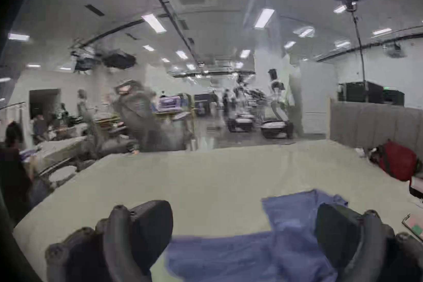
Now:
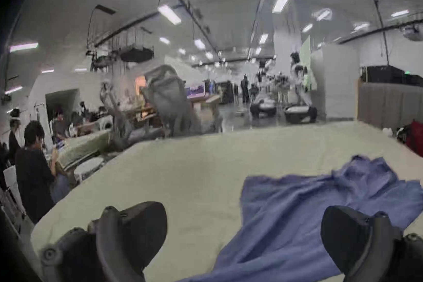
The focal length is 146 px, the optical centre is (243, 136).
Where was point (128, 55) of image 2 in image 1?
[111, 60]
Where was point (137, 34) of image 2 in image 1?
[121, 40]
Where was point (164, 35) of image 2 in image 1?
[148, 42]
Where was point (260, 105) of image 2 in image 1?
[236, 119]
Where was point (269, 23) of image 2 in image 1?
[251, 38]
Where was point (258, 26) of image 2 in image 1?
[240, 41]
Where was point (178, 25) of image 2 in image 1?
[162, 34]
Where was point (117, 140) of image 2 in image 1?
[91, 149]
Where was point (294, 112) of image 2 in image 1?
[270, 128]
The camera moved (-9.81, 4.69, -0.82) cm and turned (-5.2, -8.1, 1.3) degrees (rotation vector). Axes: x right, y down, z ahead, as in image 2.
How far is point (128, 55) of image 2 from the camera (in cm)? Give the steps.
In image 1: (111, 60)
Lens distortion: too large to triangulate
Depth ≈ 439.1 cm
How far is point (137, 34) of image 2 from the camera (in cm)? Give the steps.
In image 1: (121, 40)
Lens distortion: too large to triangulate
Depth ≈ 457.3 cm
